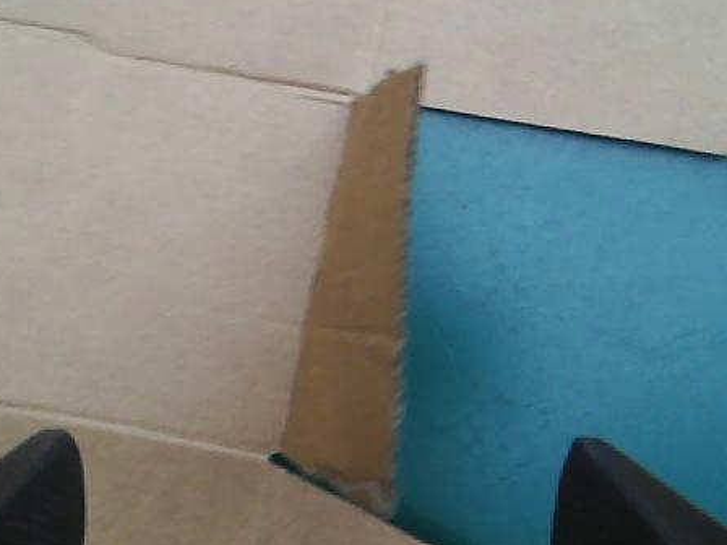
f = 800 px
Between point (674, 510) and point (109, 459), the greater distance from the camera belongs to point (109, 459).
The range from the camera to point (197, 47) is 22.8 cm.
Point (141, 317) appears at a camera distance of 23.0 cm.
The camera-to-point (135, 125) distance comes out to 22.9 cm.
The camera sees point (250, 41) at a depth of 22.8 cm.
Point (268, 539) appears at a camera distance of 23.1 cm.
